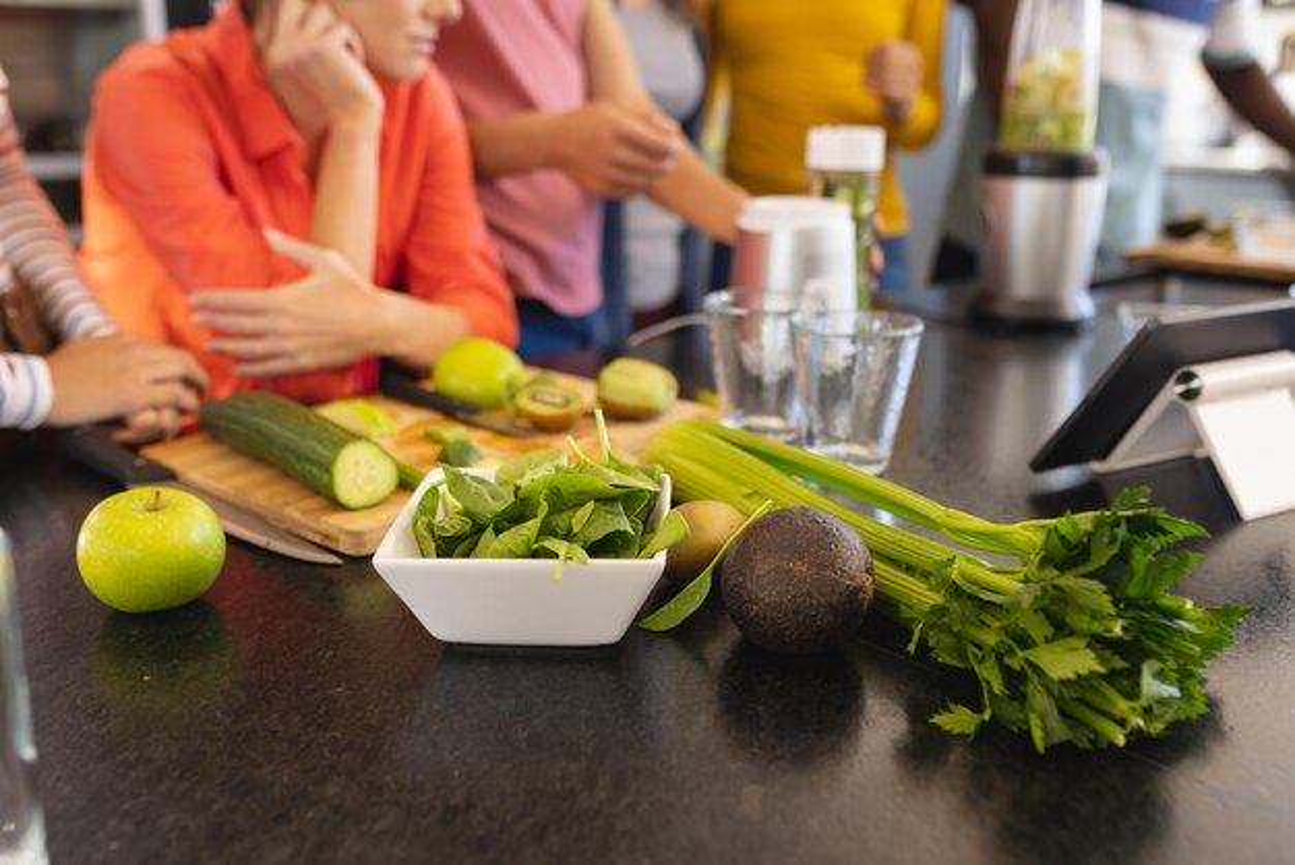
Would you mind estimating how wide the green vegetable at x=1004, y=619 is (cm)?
11.1cm.
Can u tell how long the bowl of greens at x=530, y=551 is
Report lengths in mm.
164mm.
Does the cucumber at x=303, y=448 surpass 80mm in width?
No.
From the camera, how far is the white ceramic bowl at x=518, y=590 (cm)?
96.9cm.
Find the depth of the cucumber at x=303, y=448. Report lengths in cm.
120.0cm.
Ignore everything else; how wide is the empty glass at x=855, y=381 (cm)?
7.5cm.
